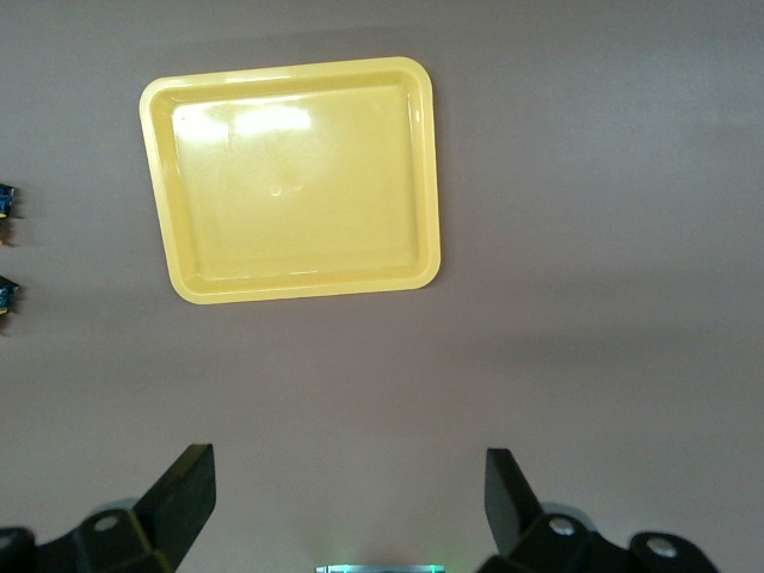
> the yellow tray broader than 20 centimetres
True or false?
True
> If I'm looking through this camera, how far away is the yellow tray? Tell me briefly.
56.7 centimetres.
